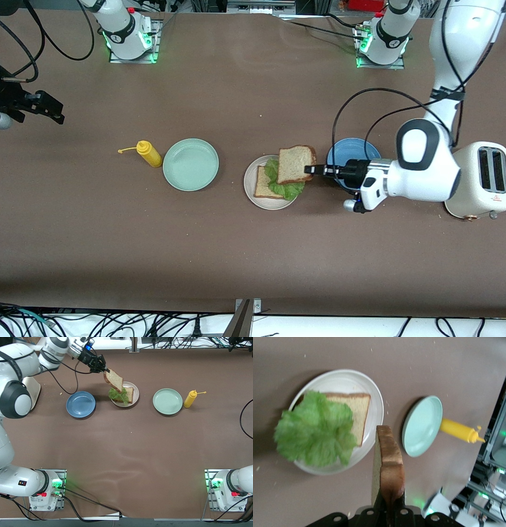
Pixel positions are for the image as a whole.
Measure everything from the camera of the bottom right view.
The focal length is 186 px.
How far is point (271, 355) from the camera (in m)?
0.247
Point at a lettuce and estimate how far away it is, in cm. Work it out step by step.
Position in the image: (316, 430)
Endpoints: (303, 463), (331, 401)
Apparent size = sqrt((331 - 303)^2 + (463 - 401)^2) = 68 px
True size: about 10.8 cm
Depth = focal length * true size / apparent size = 186 * 10.8 / 68 = 29.5 cm
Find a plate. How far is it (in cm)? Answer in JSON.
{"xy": [373, 409], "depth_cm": 40.7}
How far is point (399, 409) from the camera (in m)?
0.502
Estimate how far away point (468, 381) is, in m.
0.812
